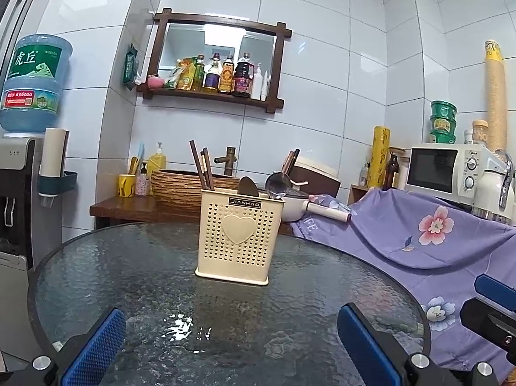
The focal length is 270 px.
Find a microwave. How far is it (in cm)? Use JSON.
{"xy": [444, 171], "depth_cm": 83.2}
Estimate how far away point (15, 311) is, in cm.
77.3
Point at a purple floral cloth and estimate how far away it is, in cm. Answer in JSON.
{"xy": [430, 245], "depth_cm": 74.9}
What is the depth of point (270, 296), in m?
0.439
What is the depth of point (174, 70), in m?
1.171
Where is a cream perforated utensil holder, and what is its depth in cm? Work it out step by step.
Location: (238, 229)
Edge pixels: (230, 280), (243, 195)
Span in the image = sqrt((243 - 230)^2 + (280 - 195)^2) = 86 px
Real span: about 15.5 cm
Distance = focal length * real span / span in the image = 270 * 15.5 / 86 = 48.7 cm
